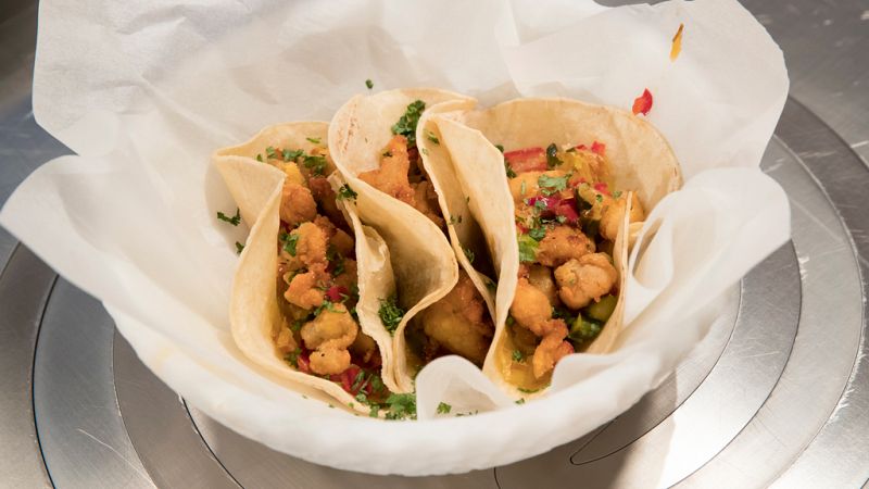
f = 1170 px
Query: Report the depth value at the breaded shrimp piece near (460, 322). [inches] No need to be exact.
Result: Roughly 17 in
